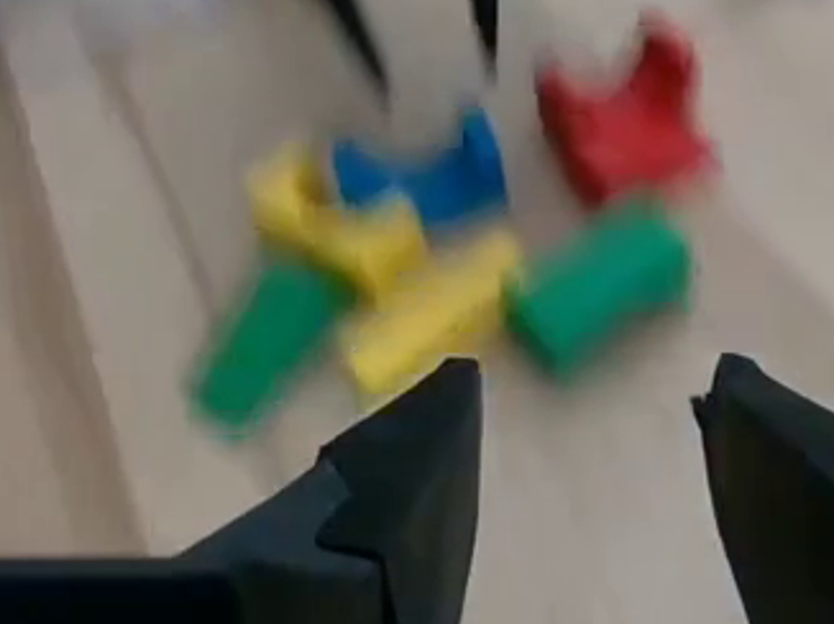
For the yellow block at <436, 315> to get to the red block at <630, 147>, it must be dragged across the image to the right.
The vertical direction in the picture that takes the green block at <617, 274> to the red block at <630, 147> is up.
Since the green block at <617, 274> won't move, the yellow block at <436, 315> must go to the right in the image to meet it.
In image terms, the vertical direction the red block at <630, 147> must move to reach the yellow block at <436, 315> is down.
